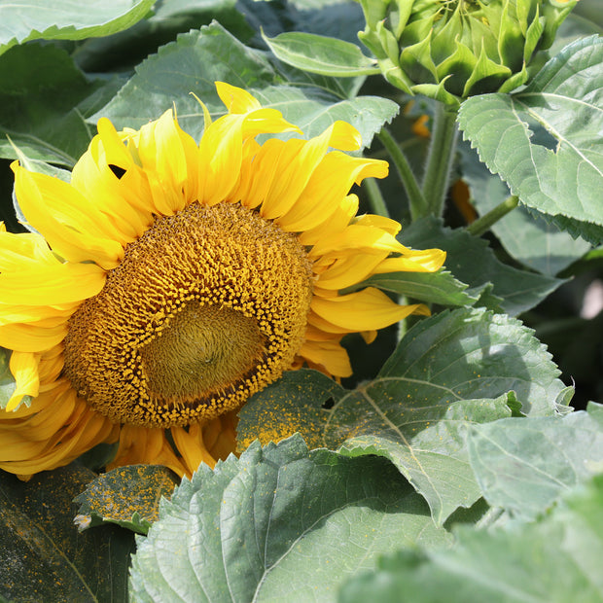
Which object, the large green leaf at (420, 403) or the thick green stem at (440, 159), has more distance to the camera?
the thick green stem

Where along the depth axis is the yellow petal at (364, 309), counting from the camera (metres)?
approximately 0.582 metres

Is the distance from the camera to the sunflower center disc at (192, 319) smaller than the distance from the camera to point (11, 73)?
yes

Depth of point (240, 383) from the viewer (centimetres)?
approximately 57.4 centimetres

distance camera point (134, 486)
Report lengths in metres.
approximately 0.537 metres

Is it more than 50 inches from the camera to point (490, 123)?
no

